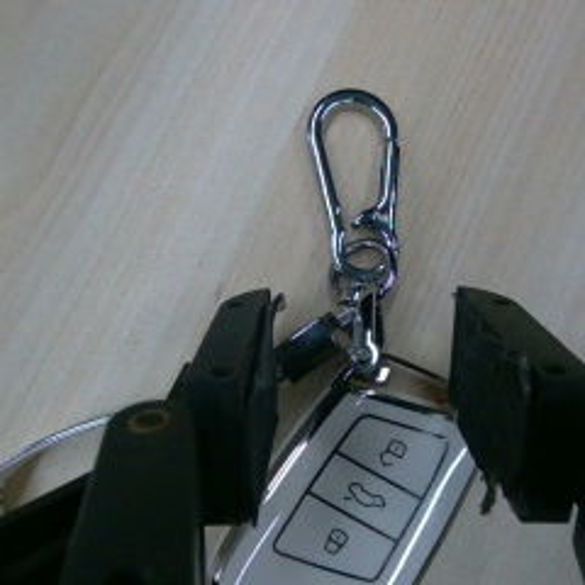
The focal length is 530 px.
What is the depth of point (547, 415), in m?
0.068
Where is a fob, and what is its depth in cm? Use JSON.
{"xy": [374, 469], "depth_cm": 10.9}
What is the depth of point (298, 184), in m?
0.127
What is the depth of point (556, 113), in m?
0.129
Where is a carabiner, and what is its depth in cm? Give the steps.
Position in the image: (359, 101)
Endpoints: (345, 92), (379, 294)
Apparent size = sqrt((379 - 345)^2 + (294 - 92)^2) = 205 px
True size ≈ 4.9 cm
Distance from the camera = focal length * true size / apparent size = 530 * 4.9 / 205 = 12.7 cm
